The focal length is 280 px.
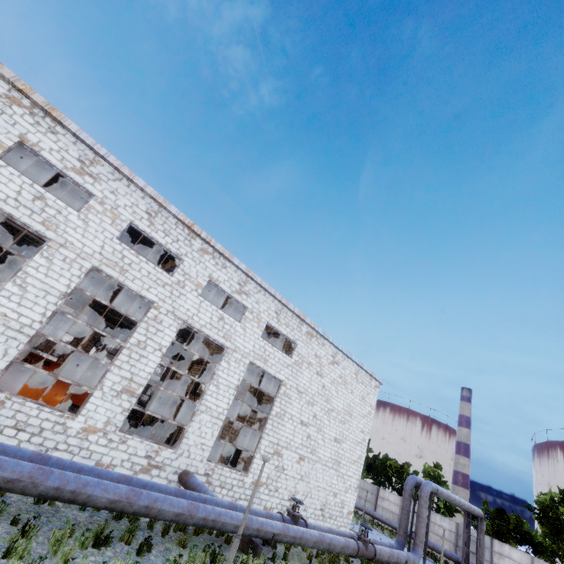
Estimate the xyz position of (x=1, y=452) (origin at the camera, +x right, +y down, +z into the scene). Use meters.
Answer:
(-6.88, 4.18, 6.91)

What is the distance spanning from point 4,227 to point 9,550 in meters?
26.8

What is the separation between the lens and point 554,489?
71.8 meters

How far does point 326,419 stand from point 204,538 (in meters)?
10.8

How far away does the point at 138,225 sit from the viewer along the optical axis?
12.9 meters

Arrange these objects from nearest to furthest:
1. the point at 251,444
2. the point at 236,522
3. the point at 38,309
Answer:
the point at 236,522 < the point at 38,309 < the point at 251,444

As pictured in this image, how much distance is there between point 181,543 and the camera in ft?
29.4

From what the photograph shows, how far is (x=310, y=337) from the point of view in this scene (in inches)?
763

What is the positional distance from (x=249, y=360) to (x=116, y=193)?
34.8 feet

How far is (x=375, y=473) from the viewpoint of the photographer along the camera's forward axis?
4131 centimetres

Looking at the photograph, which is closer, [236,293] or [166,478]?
[166,478]

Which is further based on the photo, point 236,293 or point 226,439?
point 226,439

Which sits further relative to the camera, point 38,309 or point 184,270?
point 184,270

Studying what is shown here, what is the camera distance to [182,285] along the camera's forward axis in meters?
13.9

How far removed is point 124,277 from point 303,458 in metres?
14.9

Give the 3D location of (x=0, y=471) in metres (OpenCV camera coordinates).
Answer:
(-6.14, 4.14, 6.15)

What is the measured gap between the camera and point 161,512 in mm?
8094

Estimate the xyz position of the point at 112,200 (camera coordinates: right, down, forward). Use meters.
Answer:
(-7.42, -3.57, 12.34)

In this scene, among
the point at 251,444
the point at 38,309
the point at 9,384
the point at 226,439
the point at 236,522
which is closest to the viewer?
the point at 236,522

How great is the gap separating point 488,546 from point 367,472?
16.3 metres

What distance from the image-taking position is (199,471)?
13.3 m

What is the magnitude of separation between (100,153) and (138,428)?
2160 centimetres

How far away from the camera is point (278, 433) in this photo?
54.5 ft
